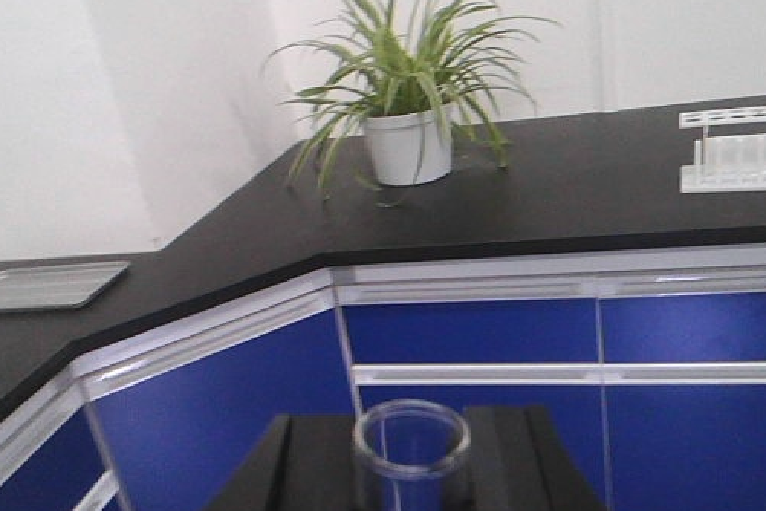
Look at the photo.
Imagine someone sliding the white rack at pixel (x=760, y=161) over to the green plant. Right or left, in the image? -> Left.
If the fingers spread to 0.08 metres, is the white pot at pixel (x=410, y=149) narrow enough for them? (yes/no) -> No.
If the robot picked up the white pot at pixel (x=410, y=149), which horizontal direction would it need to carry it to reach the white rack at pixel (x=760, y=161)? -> Right.
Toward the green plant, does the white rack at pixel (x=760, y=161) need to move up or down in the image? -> Up.
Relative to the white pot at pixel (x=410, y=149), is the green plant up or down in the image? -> Up.
